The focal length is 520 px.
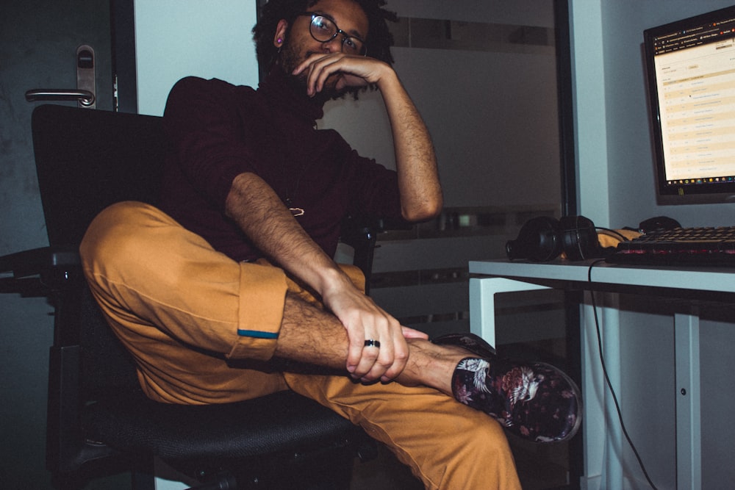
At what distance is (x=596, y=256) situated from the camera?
1.23m

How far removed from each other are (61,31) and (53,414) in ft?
4.05

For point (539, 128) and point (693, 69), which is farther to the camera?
point (539, 128)

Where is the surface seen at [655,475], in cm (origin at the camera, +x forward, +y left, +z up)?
(173, -96, -77)

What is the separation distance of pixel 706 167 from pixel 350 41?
36.3 inches

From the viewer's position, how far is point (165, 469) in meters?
1.50

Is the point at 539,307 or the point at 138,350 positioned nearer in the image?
the point at 138,350

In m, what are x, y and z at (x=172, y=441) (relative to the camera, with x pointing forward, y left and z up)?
(0.73, 0.27, -0.28)

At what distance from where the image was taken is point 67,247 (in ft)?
2.41

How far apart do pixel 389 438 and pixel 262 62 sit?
4.07 ft

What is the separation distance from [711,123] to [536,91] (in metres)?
0.92

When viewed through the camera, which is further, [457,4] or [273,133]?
[457,4]

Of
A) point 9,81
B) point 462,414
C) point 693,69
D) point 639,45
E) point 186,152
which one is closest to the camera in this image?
point 462,414

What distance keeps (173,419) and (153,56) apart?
3.77 ft

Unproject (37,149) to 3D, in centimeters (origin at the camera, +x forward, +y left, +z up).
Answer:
(99, 63, 18)

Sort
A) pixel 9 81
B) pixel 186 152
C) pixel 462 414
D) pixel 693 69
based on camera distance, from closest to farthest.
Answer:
pixel 462 414, pixel 186 152, pixel 693 69, pixel 9 81

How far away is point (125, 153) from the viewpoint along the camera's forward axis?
113 cm

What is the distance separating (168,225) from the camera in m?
0.73

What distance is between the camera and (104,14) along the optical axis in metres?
1.55

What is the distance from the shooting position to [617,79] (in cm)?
187

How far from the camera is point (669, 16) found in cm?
163

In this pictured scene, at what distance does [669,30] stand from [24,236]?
1.78 metres

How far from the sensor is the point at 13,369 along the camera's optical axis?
57.8 inches
